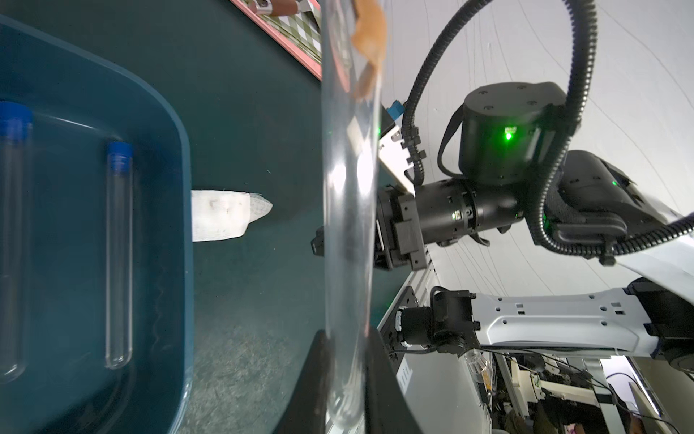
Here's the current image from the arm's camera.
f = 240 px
distance camera the translucent blue plastic tray at (185, 157)
Answer in a sentence.
Measured from the camera, the translucent blue plastic tray at (185, 157) is 186 mm away.
Estimate the distance from the camera to pixel (200, 162). Answer in a sentence.
In this image, the depth of pixel (200, 162) is roughly 262 mm.
nearer the camera? pixel (257, 194) or pixel (200, 271)
Answer in a sentence.
Of pixel (257, 194) and pixel (200, 271), the shallower in depth is pixel (200, 271).
Do you think pixel (141, 382) or pixel (229, 326) is closer to the camera? Answer in a sentence.
In the comparison between pixel (141, 382) and pixel (229, 326), the closer to the camera is pixel (141, 382).
Depth of pixel (248, 65) from the viewer? Answer in a sentence.
Along the camera's viewing axis, pixel (248, 65) is 359 mm out.
Could you estimate how far pixel (73, 136) is from the camera? Answer in a sentence.
The camera is separated from pixel (73, 136) by 184 mm.
